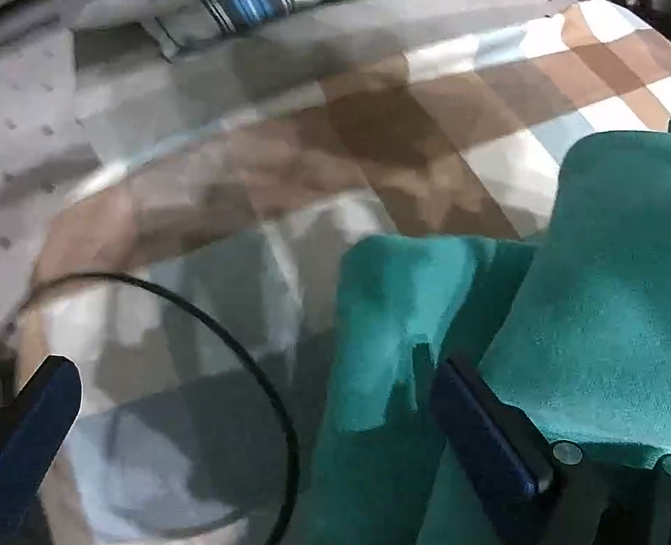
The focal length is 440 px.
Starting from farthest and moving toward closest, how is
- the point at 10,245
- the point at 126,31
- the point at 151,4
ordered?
the point at 10,245
the point at 126,31
the point at 151,4

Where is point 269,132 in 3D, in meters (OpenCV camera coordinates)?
(-0.036, -0.078, 0.234)

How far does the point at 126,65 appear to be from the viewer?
0.673 feet

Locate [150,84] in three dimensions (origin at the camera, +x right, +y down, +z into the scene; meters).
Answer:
(-0.096, -0.100, 0.200)

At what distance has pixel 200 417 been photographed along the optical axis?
171 mm

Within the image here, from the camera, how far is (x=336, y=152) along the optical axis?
0.757 feet

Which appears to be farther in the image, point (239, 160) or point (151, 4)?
point (239, 160)

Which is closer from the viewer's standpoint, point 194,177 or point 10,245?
point 194,177

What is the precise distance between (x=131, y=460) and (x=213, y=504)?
1.60 inches

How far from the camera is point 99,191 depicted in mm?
214

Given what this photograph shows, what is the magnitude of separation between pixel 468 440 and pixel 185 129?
0.217 meters

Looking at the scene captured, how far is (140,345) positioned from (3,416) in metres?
0.116

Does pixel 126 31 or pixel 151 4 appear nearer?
pixel 151 4

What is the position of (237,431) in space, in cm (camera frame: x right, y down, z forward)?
(-3.8, 6.6, 17.0)

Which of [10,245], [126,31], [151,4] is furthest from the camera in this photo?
[10,245]

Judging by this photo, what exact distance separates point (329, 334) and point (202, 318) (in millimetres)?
57

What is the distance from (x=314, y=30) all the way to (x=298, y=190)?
93mm

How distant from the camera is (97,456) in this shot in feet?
0.536

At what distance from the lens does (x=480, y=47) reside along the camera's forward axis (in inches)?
10.34

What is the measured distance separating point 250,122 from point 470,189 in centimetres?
12.9

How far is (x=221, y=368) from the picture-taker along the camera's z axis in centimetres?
18.0

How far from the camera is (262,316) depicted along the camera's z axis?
190 millimetres

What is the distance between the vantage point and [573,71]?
0.935 ft
